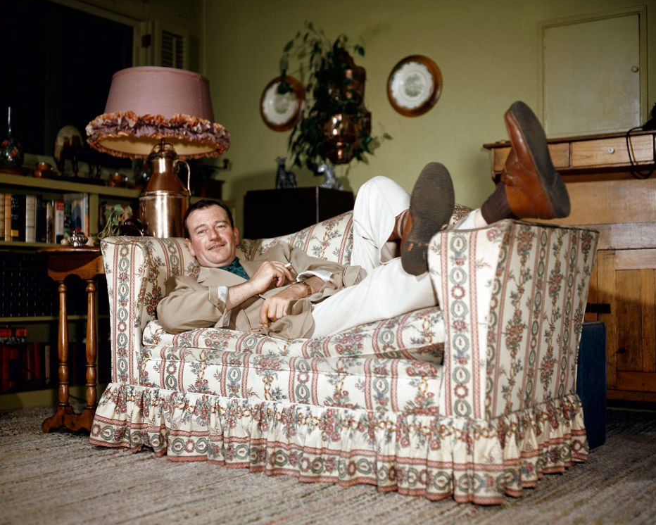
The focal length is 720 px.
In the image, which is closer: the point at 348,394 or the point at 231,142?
the point at 348,394

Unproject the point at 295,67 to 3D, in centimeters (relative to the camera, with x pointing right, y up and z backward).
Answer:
(-21, 127, -472)

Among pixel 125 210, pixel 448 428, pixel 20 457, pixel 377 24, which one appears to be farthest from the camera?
pixel 377 24

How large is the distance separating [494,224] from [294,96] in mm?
3101

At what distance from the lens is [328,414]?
2.07m

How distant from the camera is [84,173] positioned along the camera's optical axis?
14.3 ft

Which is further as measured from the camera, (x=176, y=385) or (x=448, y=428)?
(x=176, y=385)

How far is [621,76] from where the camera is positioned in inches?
142

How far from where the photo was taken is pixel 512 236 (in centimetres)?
184

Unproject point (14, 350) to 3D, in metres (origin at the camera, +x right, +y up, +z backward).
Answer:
(-1.57, -0.44, -3.62)

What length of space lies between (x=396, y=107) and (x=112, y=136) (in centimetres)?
180

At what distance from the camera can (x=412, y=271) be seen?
6.65ft

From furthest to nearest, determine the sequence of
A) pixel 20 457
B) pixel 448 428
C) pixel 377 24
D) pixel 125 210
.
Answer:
pixel 377 24
pixel 125 210
pixel 20 457
pixel 448 428

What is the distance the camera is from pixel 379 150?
171 inches

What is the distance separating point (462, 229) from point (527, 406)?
0.53 m

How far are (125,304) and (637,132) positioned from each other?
7.39ft

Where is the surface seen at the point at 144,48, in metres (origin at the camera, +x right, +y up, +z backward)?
(-1.21, 1.40, -4.77)

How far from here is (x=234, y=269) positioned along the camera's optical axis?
2.77 meters

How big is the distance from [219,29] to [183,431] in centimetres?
351

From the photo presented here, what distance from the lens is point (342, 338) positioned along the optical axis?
2.09 metres

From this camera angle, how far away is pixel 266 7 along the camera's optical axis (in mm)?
4859

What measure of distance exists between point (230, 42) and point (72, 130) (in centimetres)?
146
